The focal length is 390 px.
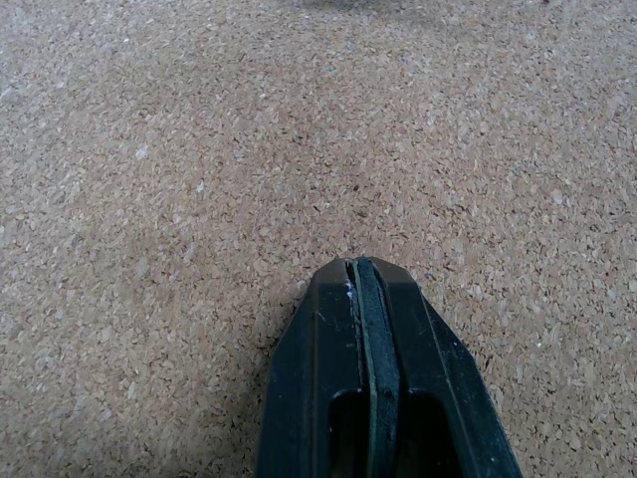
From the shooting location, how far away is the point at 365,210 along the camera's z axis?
4.43 inches

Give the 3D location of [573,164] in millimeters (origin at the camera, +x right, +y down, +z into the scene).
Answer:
(77, -23, 118)

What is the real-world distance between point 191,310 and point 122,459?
0.120 ft

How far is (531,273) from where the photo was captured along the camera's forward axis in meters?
0.10

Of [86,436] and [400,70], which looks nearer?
[86,436]

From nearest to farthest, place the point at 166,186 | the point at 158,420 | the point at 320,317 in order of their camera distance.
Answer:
the point at 320,317
the point at 158,420
the point at 166,186

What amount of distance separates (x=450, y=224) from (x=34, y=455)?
118 mm

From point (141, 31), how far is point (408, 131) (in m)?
0.10

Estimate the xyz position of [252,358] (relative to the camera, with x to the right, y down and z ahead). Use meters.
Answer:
(-0.016, 0.029, 0.097)

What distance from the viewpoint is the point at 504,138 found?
12.2cm

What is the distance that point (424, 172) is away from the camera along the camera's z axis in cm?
11.7

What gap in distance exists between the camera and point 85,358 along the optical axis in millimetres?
98

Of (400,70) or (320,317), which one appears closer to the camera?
(320,317)

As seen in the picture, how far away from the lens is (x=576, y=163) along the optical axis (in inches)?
4.63

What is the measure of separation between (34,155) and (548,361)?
0.522 feet

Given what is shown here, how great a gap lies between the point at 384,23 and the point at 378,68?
0.89 inches

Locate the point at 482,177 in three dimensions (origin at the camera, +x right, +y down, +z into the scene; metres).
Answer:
(0.049, -0.019, 0.116)

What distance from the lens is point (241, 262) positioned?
107 millimetres

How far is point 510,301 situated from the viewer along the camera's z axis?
0.10m

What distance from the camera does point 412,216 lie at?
11.2 cm

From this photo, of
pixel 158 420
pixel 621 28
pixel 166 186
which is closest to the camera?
pixel 158 420

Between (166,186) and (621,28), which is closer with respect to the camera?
(166,186)

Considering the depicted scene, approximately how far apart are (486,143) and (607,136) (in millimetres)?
38
